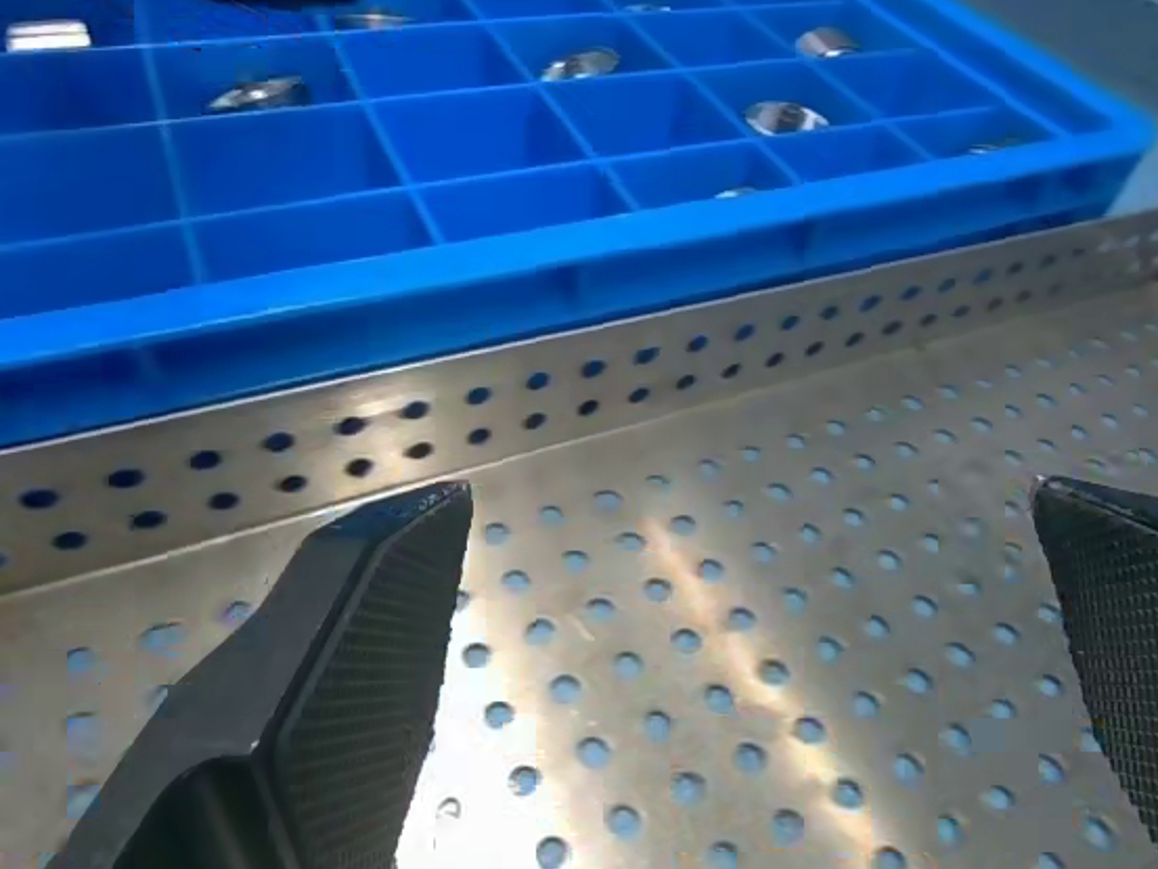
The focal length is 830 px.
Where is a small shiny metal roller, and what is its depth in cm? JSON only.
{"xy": [285, 91], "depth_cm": 29.5}
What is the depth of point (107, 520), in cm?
18.6
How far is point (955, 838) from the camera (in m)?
0.181
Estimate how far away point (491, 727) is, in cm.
18.2
